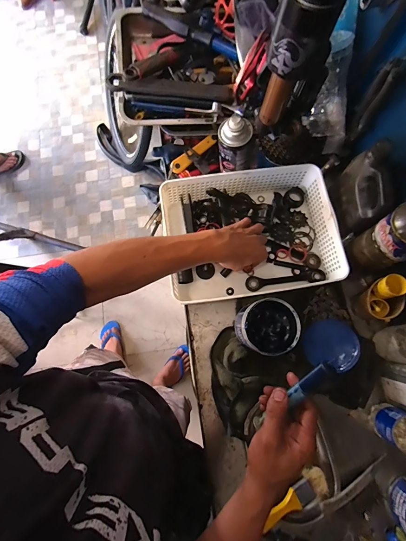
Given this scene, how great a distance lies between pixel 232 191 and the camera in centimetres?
60.4

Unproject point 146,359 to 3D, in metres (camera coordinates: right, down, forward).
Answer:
(-0.281, 0.448, 1.382)

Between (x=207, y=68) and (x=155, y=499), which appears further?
(x=207, y=68)

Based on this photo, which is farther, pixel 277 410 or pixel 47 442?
pixel 277 410

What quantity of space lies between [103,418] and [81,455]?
0.346 feet

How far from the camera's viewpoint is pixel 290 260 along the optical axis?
0.589 m

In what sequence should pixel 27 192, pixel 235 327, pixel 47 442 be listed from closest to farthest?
pixel 47 442
pixel 235 327
pixel 27 192

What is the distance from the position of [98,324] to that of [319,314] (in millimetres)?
1169

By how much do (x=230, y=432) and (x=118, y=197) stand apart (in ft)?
4.544

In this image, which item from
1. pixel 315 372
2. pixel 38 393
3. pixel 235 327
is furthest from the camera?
pixel 235 327

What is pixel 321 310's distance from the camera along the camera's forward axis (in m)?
0.591

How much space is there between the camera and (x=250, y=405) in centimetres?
52.5

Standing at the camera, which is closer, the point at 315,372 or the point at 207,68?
the point at 315,372

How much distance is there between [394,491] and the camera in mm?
511

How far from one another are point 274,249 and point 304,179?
16.3cm

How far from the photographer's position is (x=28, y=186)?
62.97 inches

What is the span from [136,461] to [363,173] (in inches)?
22.22

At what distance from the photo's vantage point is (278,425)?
0.349m

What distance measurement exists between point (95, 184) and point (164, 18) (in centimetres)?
113.5

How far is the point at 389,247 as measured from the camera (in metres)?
0.420

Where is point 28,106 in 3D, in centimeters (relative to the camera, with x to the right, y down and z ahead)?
(-106.3, -99.7, 168.4)

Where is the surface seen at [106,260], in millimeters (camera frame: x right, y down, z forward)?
(-124, -12, 355)

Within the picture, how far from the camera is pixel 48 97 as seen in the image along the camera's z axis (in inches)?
67.78
